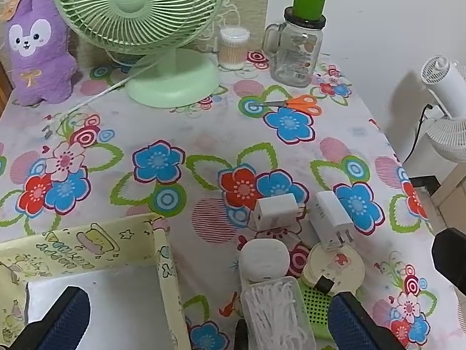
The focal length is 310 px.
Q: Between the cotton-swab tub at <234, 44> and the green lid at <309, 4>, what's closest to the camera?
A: The green lid is the nearer one.
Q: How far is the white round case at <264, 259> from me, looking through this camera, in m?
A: Maybe 0.309 metres.
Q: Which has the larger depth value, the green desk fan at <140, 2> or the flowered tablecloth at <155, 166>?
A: the flowered tablecloth
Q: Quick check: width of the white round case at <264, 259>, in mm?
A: I'd put it at 55 millimetres.
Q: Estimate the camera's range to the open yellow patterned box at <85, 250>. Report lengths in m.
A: 0.289 metres or so.
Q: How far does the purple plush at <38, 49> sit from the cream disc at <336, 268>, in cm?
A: I get 56.4 centimetres.
